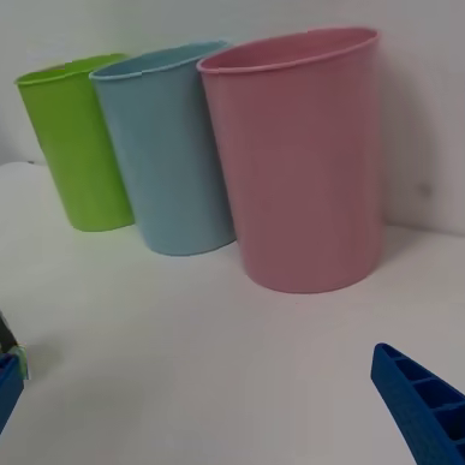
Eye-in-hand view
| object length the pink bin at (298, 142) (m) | 0.262 |
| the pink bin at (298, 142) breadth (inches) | 5.7 |
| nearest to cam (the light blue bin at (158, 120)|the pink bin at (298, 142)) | pink bin |
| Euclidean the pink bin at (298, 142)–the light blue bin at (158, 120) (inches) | 6.6 |
